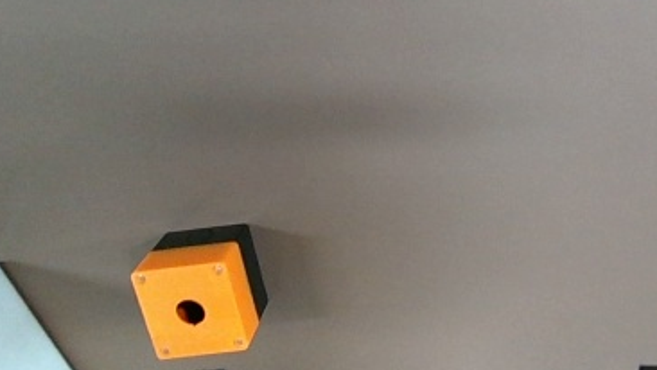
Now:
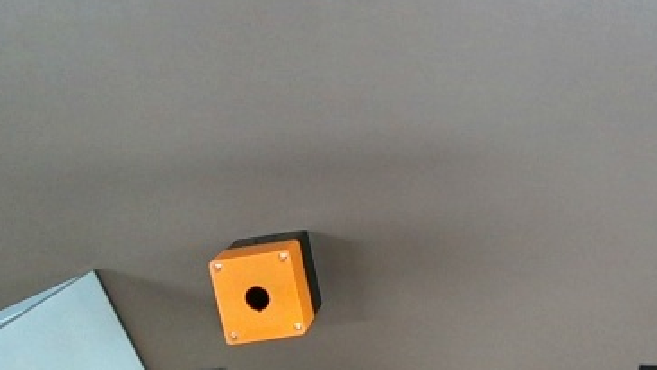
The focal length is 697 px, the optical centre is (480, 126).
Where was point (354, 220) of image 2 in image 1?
[303, 213]
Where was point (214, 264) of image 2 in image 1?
[137, 275]
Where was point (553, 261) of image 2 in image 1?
[530, 261]
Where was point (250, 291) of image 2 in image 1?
[181, 305]
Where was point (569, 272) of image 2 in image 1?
[548, 272]
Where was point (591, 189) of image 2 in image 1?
[578, 186]
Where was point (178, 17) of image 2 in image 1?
out of view
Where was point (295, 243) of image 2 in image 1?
[233, 246]
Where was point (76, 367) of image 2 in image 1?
out of view
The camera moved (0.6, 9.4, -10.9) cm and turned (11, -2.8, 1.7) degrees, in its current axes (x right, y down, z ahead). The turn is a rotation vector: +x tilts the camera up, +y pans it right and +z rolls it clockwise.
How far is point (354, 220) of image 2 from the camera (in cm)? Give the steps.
Same point in image 1: (303, 213)
Lens distortion: small
Without the rotation = (303, 213) rotated by (-11, 2.8, -1.7) degrees = (337, 357)
Shift in y = 357 - 220 = 137 px
Pixels from centre = 357 - 126 = 231 px
Depth = (focal length × move down - pixels from centre × move ahead) / shift = (697 × 9.4 - 231 × (-10.9)) / 137 = (6551.8 - (-2517.9)) / 137 = 9069.7 / 137 = 66.2 cm
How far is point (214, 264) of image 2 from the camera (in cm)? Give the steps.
Same point in image 1: (137, 275)
Lens distortion: small
Without the rotation = (137, 275) rotated by (-11, 2.8, -1.7) degrees = (165, 428)
Shift in y = 428 - 264 = 164 px
Pixels from centre = 428 - 126 = 302 px
Depth = (focal length × move down - pixels from centre × move ahead) / shift = (697 × 9.4 - 302 × (-10.9)) / 164 = (6551.8 - (-3291.8)) / 164 = 9843.6 / 164 = 60.0 cm
